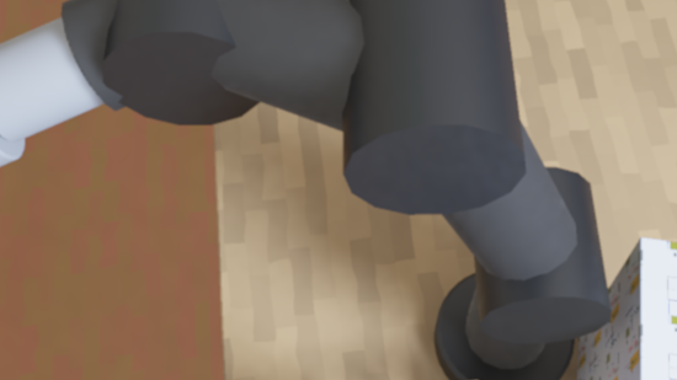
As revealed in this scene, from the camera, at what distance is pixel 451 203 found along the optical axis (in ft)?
1.755

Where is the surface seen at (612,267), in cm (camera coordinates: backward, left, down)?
(-94.2, -27.9, 7.9)

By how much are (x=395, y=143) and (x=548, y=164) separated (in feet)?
1.839

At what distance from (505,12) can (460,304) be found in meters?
0.416

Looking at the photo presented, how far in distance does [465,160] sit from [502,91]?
0.041 m

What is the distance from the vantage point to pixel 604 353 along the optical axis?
78.2cm

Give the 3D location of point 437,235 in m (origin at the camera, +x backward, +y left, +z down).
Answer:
(-0.961, -0.103, 0.047)

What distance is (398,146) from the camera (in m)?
0.480

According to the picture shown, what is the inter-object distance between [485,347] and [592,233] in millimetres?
179

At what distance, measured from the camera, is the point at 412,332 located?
910 millimetres

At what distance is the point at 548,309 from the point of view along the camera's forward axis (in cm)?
68.2

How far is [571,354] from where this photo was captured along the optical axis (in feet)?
2.837

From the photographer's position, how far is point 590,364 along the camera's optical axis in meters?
0.835

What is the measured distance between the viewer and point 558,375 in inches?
33.60

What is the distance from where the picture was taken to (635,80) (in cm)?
105.4

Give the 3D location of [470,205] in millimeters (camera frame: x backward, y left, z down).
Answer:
(-538, -77, 9)

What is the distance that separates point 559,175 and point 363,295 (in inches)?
11.29
